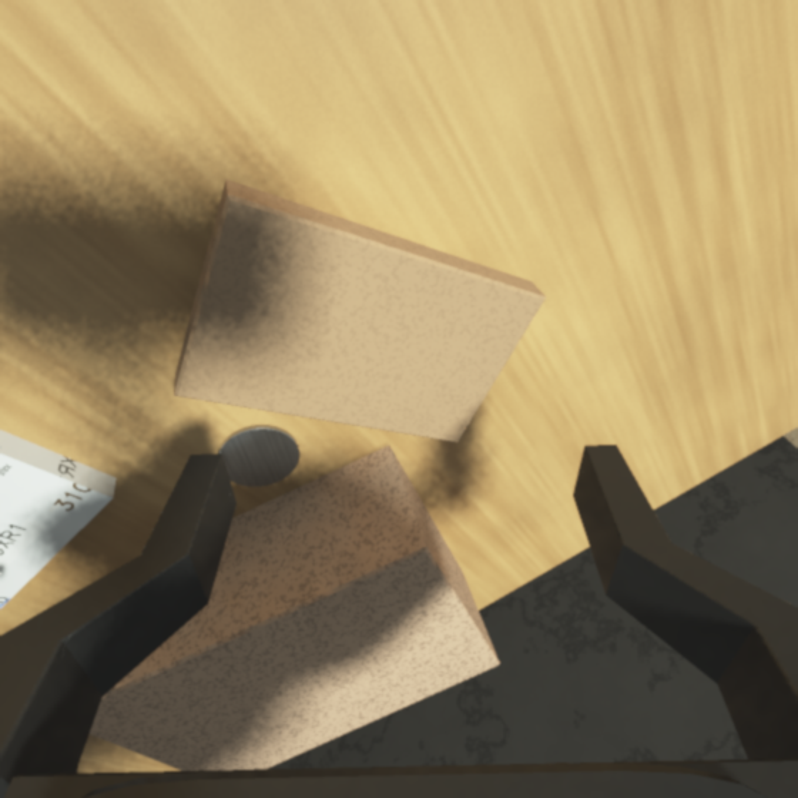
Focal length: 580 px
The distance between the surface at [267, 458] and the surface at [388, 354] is 53 mm.
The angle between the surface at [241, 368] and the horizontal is 0°.
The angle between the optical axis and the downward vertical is 42°.
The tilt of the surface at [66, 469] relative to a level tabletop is 90°.
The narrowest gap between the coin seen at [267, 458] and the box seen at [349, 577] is 7 mm.
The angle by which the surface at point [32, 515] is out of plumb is 90°.
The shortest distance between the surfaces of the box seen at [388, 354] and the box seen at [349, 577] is 13 mm.
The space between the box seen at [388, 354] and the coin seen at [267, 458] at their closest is 12 mm.
